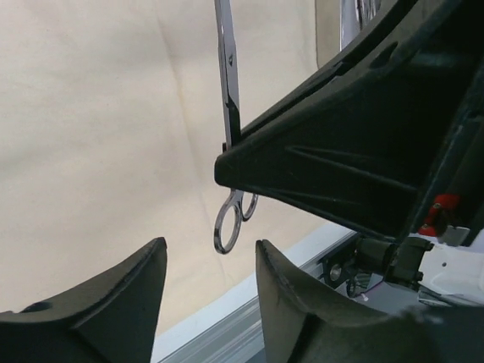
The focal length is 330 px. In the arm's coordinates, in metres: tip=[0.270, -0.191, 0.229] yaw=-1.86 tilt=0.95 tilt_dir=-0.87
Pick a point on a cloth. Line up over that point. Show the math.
Cloth: at (90, 130)
Spot straight below the gripper: (86, 199)
Gap right in the image ≈ 0.007 m
Gap up in the image ≈ 0.065 m
Image right, in the arm's axes = (cos(yaw), sin(yaw)) = (cos(-1.86), sin(-1.86)) = (-0.285, -0.958)
Image up, in the arm's axes = (-sin(yaw), cos(yaw)) = (0.958, -0.285)
Move = gap right × image right + gap up × image up = 0.007 × (-0.285, -0.958) + 0.065 × (0.958, -0.285) = (0.060, -0.025) m
New position = tip + move = (0.270, -0.191) + (0.060, -0.025) = (0.330, -0.216) m
Distance to move = √(0.060² + (-0.025)²) = 0.065 m
Lined up already (within 0.02 m)? 0.065 ≥ 0.02, so no
